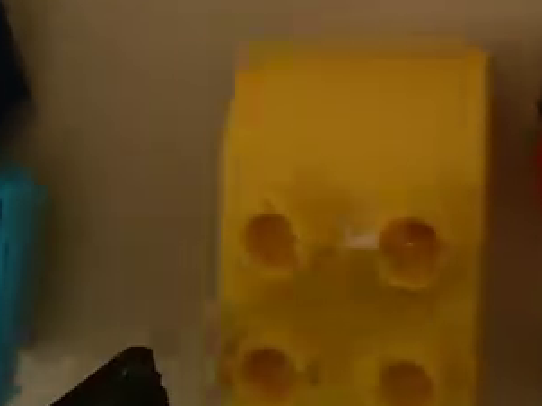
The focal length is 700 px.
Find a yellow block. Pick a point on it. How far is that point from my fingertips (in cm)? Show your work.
Where the fingertips would meet: pixel (368, 389), depth ≈ 9.5 cm
Yellow block: pixel (354, 324), depth ≈ 8.2 cm
Forward = object depth - fingertip depth = 8.2 - 9.5 = -1.3 cm
Right of the fingertips ≈ -0.2 cm
Down from the fingertips ≈ -1.2 cm
Distance = √(forward² + right² + down²) = √((-1.3)² + (-0.2)² + (-1.2)²) = 1.8 cm
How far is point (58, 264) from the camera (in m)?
0.11
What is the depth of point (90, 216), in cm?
11.2
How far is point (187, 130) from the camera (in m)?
0.11
